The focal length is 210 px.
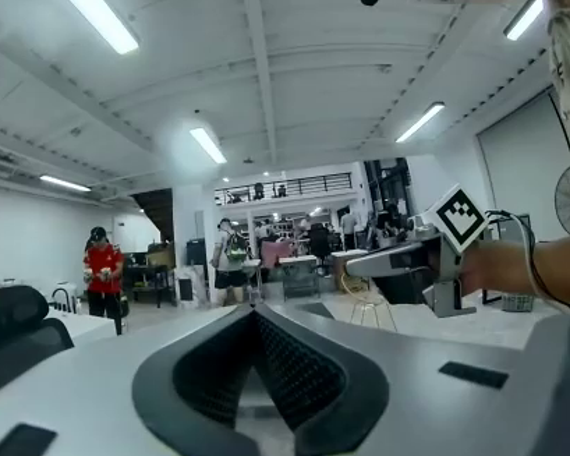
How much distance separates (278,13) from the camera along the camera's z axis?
44.63 inches

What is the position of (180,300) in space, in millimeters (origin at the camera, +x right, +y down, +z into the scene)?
(-2002, 1485, 3746)

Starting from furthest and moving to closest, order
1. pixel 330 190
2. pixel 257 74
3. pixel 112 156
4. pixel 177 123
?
pixel 330 190, pixel 112 156, pixel 177 123, pixel 257 74

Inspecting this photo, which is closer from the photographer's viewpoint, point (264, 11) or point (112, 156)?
point (264, 11)

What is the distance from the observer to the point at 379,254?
27.3 centimetres

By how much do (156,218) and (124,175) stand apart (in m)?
1.525

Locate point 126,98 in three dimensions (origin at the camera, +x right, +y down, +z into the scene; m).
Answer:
(-1.731, -1.423, 1.632)

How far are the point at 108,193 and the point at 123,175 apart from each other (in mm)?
960

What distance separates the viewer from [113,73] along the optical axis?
1.249 meters

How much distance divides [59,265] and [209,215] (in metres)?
3.737

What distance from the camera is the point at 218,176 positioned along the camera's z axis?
4.195m

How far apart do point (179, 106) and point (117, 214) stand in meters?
4.024

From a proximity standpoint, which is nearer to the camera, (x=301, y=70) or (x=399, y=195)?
(x=301, y=70)

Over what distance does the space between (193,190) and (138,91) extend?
358.9cm

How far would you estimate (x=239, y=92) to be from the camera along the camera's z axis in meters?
2.050

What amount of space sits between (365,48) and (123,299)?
404.1 centimetres

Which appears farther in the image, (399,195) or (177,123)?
(399,195)

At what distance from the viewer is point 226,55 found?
57.75 inches

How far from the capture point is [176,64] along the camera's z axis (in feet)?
4.679

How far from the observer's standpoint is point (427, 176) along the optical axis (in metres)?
4.814

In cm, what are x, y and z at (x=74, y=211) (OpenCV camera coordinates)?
(-498.6, -25.0, 351.0)

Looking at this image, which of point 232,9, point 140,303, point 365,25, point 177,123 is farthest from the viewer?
point 140,303

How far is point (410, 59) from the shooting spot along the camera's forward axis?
1.758 meters
